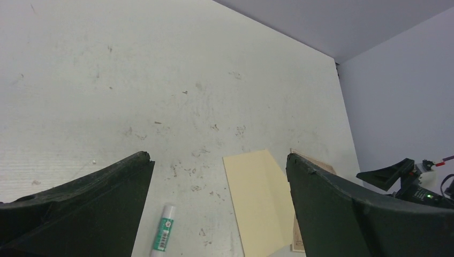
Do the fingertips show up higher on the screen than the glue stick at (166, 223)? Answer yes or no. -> yes
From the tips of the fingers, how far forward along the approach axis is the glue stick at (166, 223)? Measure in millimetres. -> 37 millimetres
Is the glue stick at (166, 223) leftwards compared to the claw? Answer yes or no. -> yes
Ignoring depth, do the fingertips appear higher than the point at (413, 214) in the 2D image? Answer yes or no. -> yes
